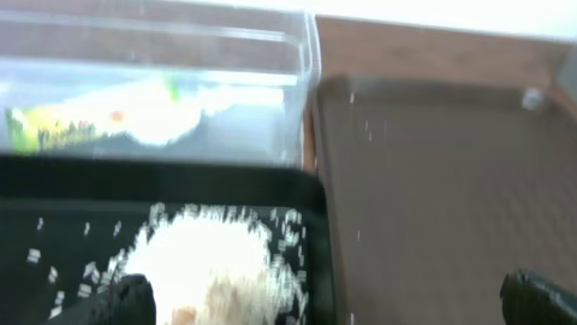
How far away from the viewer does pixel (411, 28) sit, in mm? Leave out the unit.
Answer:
578
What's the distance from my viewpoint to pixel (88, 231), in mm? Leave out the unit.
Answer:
283
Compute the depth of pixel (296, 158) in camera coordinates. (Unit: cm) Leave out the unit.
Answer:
34.8
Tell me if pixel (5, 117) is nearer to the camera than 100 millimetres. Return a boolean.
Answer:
False
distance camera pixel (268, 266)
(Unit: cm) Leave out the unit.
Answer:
27.1
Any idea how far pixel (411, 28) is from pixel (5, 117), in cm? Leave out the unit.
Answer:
51.0
